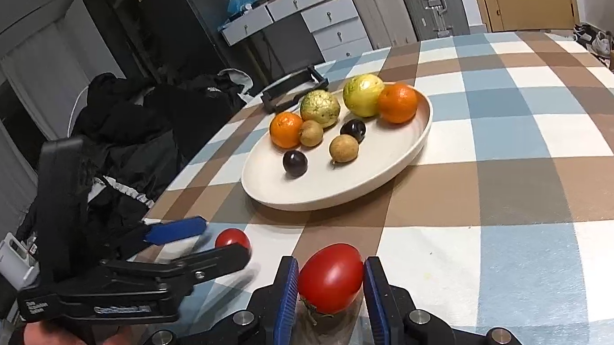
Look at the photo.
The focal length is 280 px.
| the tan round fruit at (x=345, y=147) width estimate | 0.026 m |
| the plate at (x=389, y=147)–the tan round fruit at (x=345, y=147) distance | 0.042 m |
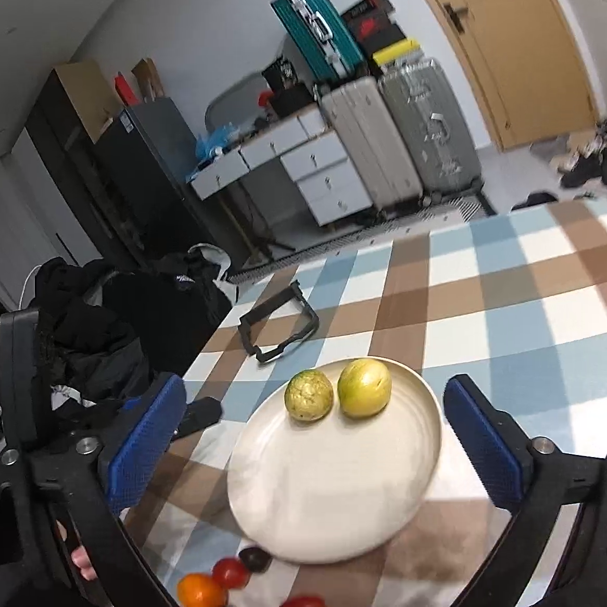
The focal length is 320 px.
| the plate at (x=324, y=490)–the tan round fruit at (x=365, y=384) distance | 0.097 m |
